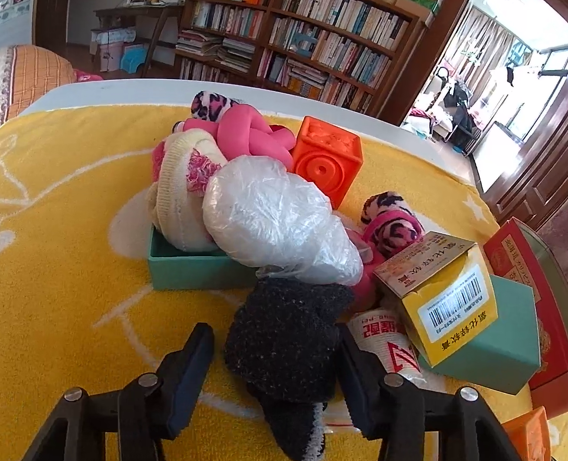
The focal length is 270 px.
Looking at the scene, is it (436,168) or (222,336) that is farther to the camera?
(436,168)

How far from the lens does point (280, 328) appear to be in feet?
0.286

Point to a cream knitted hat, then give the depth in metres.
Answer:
(180, 206), 0.106 metres

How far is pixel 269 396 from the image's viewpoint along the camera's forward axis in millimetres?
83

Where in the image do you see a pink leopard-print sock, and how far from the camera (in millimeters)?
(390, 223), 168 millimeters

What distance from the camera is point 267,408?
8.2 centimetres

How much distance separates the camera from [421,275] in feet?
0.340

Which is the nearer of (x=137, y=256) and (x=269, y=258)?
(x=269, y=258)

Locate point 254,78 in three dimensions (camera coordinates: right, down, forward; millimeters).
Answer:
(-181, -1018, 1561)

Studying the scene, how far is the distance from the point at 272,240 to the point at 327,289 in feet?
0.094

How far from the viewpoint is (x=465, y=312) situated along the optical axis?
0.310 feet

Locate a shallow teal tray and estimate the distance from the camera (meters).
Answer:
[197,269], 0.122 meters

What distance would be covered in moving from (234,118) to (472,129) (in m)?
4.782

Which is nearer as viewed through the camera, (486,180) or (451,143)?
(486,180)

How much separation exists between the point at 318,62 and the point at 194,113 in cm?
148.0

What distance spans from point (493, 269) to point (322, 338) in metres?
0.299

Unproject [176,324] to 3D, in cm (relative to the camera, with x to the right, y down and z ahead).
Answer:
(-5.3, 4.6, 11.9)

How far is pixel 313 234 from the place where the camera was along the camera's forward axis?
9.6 cm

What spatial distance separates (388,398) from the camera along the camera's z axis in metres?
0.065

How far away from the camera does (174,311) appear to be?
123mm

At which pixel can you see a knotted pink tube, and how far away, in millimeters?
(249, 137), 140 millimeters
